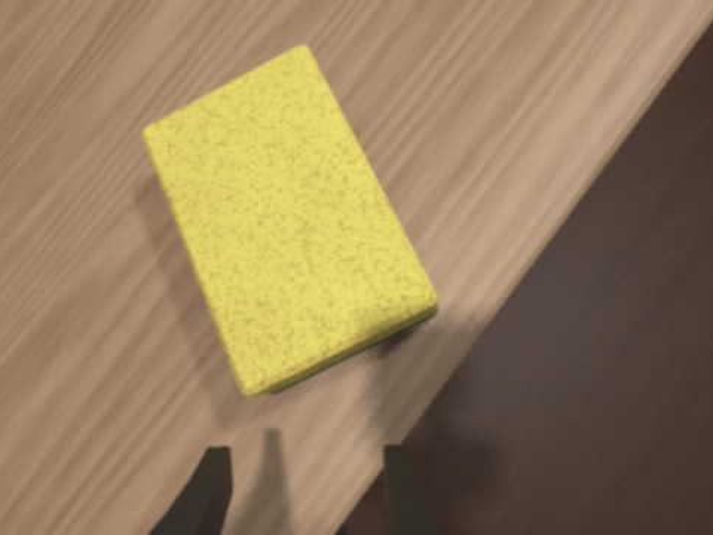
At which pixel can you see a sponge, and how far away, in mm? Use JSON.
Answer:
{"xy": [285, 225], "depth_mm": 163}

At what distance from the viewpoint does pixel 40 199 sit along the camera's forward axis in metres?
0.211

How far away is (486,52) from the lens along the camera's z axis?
0.630ft

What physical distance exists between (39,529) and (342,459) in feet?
0.352

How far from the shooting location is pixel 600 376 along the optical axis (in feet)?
3.226

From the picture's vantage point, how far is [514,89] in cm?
18.7

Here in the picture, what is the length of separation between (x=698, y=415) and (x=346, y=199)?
1022 millimetres

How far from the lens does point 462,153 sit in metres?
0.185

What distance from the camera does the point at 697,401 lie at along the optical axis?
0.948 meters

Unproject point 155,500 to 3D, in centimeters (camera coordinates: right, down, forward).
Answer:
(-6.6, 7.7, 17.8)

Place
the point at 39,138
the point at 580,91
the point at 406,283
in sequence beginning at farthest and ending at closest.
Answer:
the point at 39,138
the point at 580,91
the point at 406,283

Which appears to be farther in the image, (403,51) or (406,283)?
(403,51)

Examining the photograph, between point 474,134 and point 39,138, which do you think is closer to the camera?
point 474,134

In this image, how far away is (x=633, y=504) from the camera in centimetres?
93.1

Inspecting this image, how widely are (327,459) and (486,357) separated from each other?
0.898m

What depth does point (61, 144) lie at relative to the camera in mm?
215

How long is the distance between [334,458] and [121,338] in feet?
0.287

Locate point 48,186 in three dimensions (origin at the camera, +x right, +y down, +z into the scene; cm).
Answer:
(-12.1, -3.2, 21.2)
